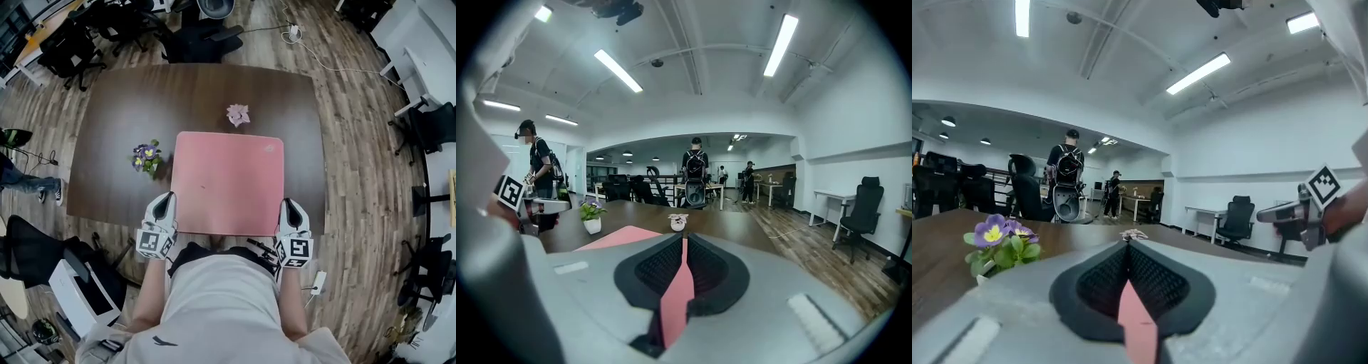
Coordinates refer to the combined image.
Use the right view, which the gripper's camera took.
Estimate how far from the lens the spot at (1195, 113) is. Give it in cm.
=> Roughly 315.5 cm
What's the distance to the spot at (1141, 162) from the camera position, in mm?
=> Roughly 5126 mm
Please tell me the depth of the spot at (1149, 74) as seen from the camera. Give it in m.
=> Roughly 2.389 m
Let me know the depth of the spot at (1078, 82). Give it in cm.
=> Roughly 233.2 cm
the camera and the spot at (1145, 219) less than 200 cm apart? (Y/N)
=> N
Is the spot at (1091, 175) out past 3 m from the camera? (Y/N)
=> Y
